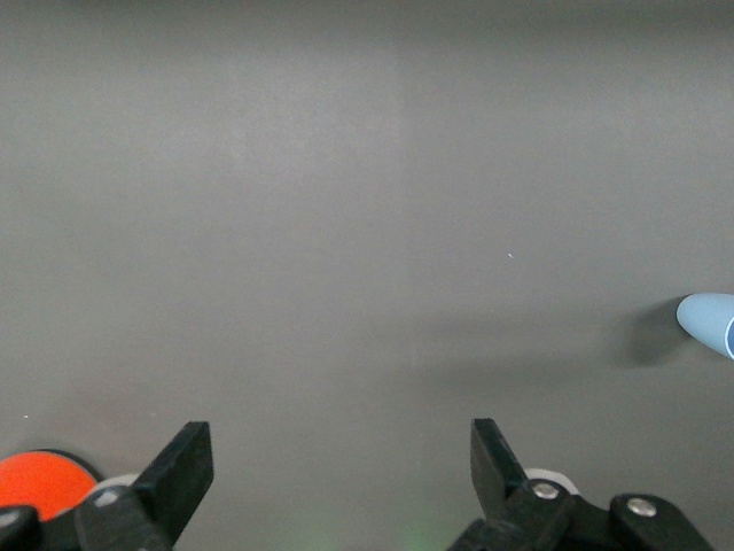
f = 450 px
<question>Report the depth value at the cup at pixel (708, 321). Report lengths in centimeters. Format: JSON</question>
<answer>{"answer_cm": 54.3}</answer>
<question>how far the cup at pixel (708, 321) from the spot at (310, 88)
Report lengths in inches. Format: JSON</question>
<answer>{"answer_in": 22.5}</answer>
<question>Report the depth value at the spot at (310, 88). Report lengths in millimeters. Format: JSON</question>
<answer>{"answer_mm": 558}</answer>
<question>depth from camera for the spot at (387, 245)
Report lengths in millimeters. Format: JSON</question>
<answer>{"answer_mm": 589}</answer>
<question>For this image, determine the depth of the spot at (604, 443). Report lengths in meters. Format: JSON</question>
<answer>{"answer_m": 0.634}</answer>
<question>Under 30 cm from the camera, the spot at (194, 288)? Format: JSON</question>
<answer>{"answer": false}</answer>
